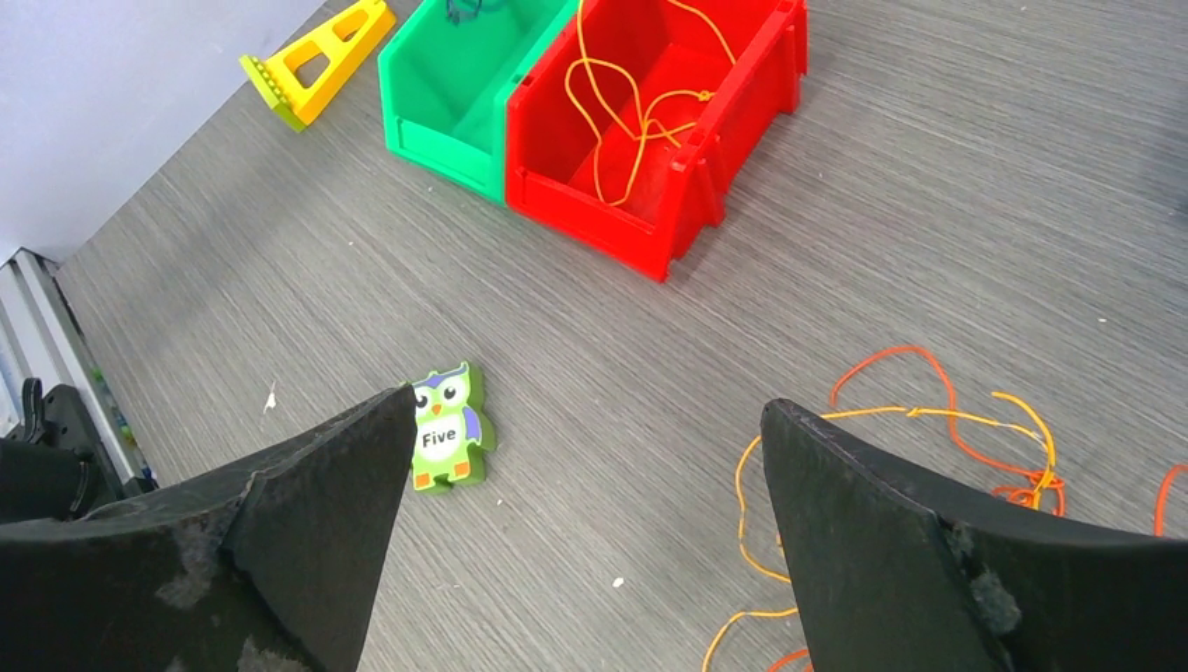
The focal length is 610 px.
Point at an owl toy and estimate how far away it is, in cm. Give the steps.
Pixel: (456, 433)
Edge pixels: (453, 370), (453, 483)
Apparent span = 483 - 370 = 113 px
Real span ≈ 6.6 cm
Depth = focal length * real span / apparent span = 610 * 6.6 / 113 = 35.6 cm
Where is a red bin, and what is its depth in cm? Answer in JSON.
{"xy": [649, 35], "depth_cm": 40.0}
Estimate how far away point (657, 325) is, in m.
0.35
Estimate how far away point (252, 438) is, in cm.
41.4
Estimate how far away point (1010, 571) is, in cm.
6.1
